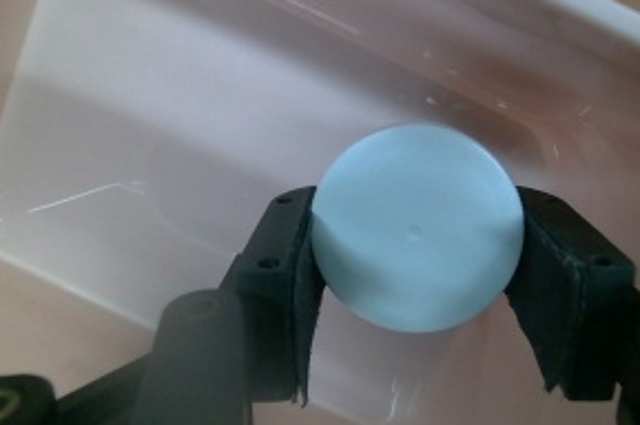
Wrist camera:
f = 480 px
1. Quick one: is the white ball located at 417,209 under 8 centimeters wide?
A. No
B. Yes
B. Yes
